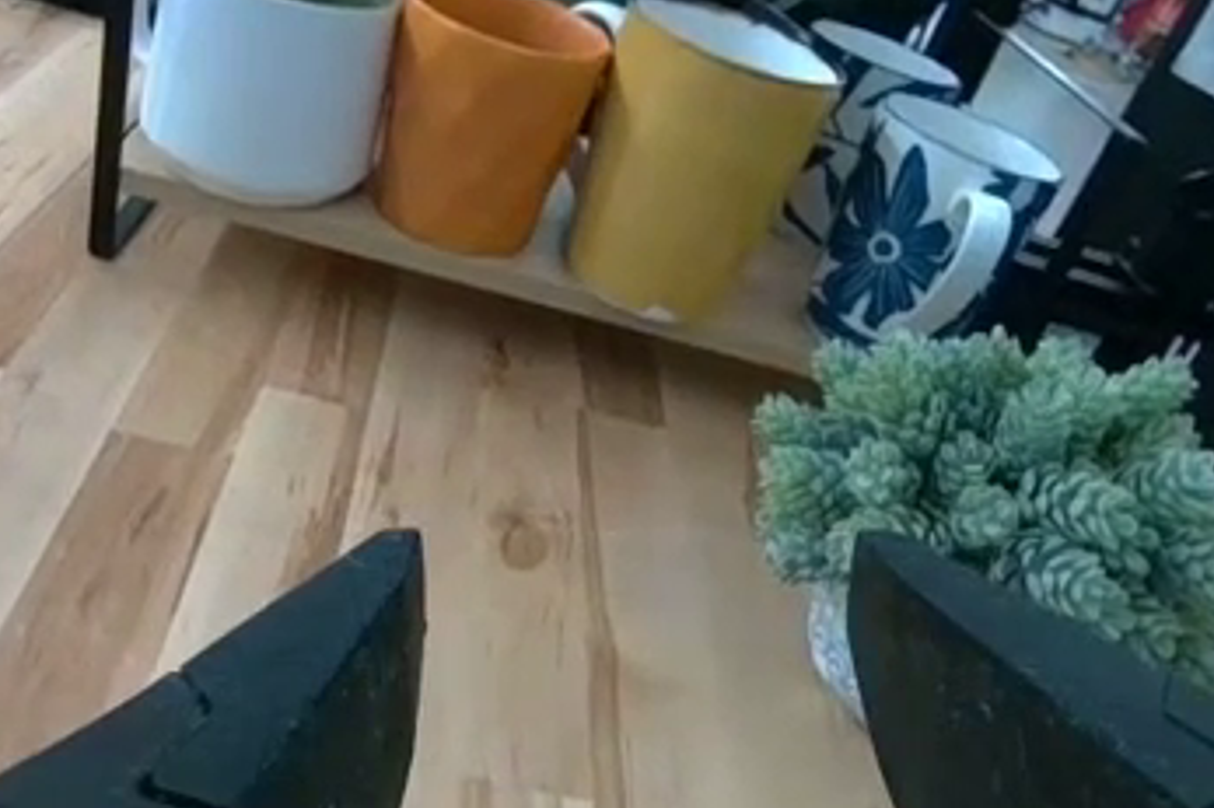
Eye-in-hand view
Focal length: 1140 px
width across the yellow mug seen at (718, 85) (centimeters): 8.9
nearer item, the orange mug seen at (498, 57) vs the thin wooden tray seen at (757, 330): orange mug
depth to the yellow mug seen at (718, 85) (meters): 0.449
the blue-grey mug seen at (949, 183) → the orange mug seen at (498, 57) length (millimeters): 195
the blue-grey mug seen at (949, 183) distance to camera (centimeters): 47.3
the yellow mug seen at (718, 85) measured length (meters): 0.134
